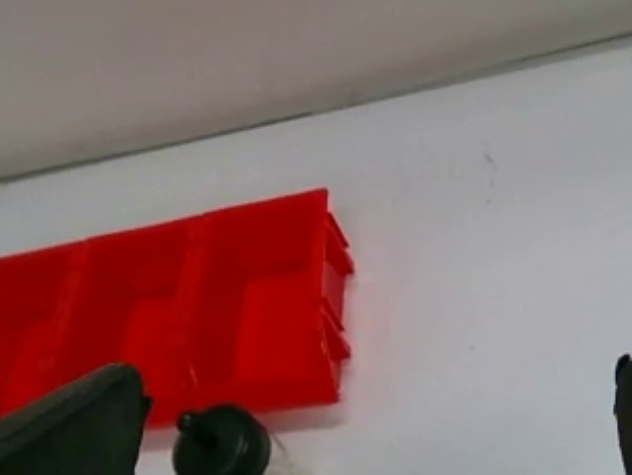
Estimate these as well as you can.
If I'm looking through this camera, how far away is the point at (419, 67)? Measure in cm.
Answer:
87.5 centimetres
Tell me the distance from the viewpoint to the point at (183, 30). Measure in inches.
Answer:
34.4 inches
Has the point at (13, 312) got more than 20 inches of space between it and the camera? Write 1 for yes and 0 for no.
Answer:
1
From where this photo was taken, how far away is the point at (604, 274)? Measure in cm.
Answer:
63.7 centimetres
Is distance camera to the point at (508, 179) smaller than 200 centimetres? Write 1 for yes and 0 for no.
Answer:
1
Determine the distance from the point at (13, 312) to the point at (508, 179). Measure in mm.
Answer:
490 millimetres
